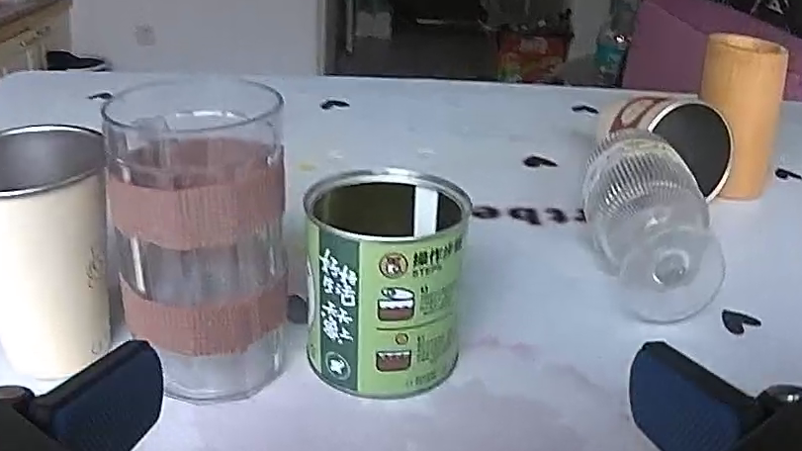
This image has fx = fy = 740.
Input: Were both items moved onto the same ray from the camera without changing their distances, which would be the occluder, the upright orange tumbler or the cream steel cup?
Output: the cream steel cup
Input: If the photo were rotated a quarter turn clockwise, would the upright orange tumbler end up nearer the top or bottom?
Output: bottom
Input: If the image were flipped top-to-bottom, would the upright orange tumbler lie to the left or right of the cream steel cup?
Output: right
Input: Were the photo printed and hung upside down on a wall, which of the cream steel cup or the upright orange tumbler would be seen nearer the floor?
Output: the upright orange tumbler
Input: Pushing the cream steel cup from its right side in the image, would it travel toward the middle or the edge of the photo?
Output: the edge
